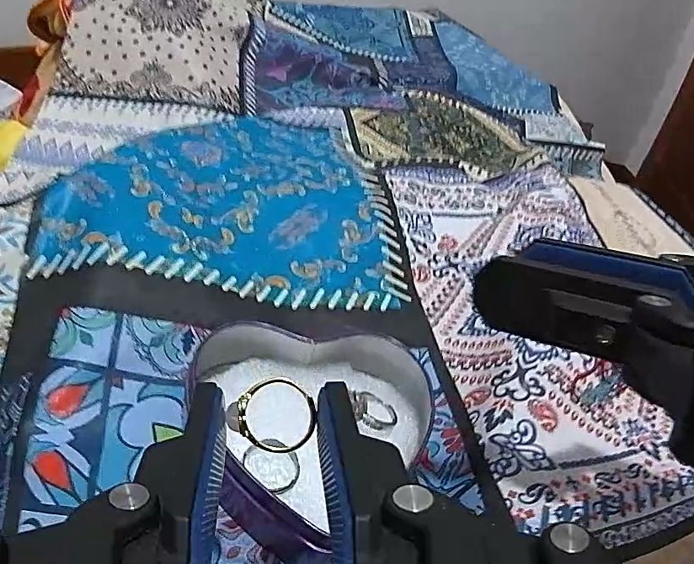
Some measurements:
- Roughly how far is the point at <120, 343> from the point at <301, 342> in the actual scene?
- Close to 0.081m.
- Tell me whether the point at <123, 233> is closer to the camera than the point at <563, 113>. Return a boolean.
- True
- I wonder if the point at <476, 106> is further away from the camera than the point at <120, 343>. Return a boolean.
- True
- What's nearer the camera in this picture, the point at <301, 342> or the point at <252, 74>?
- Pretty sure it's the point at <301, 342>.
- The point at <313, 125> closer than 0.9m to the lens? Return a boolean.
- True
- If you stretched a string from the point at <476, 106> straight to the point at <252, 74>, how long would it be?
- Somewhere around 0.306m.
